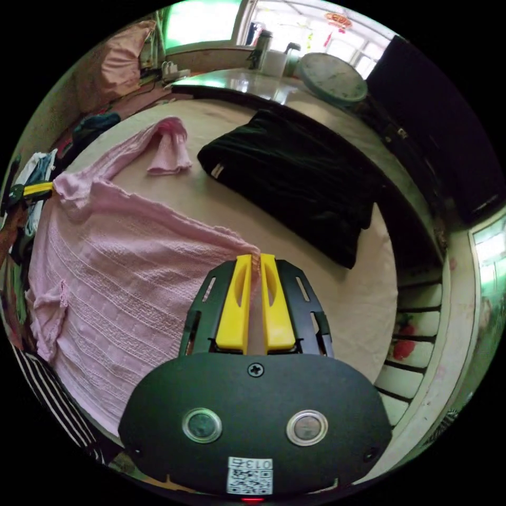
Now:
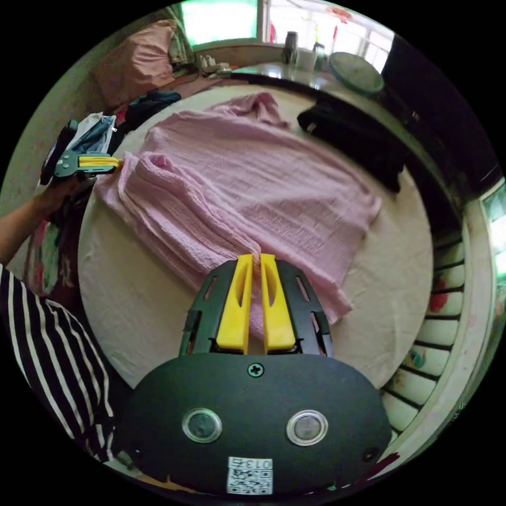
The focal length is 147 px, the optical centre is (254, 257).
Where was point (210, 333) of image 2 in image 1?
on the gripper
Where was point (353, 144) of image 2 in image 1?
[282, 194]
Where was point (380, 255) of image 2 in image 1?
hidden
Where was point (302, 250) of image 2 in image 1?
hidden
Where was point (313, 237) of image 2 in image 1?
hidden
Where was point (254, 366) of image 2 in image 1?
on the gripper
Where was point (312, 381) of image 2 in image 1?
on the gripper
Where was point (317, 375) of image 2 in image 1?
on the gripper
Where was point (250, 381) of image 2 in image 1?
on the gripper
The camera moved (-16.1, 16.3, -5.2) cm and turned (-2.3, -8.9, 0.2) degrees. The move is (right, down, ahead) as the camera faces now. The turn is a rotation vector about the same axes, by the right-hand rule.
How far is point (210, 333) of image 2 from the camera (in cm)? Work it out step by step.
Same point in image 1: it moves with the camera, so can't triangulate
Depth by eye ≈ 6.2 cm
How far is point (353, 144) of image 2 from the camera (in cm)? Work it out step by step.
Same point in image 1: (282, 194)
Lens distortion: too large to triangulate
Depth by eye ≈ 23.3 cm
